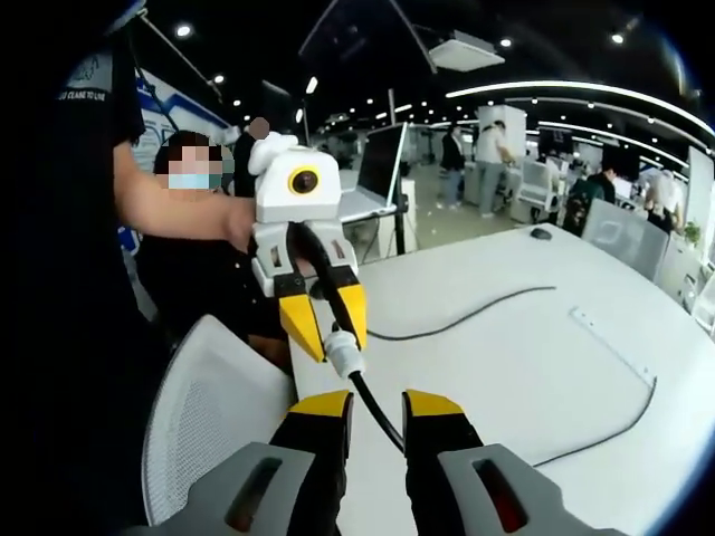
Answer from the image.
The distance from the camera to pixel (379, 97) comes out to 4.09 m.
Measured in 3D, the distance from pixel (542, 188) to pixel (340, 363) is 3.03 m.
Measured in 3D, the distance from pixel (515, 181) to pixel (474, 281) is 3.29 m.
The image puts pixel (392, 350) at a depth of 0.40 m.
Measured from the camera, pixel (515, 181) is 2.81 m away.
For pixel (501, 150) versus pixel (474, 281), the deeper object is pixel (501, 150).
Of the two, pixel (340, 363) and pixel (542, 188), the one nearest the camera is pixel (340, 363).
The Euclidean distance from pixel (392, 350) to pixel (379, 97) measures 5.51 m.
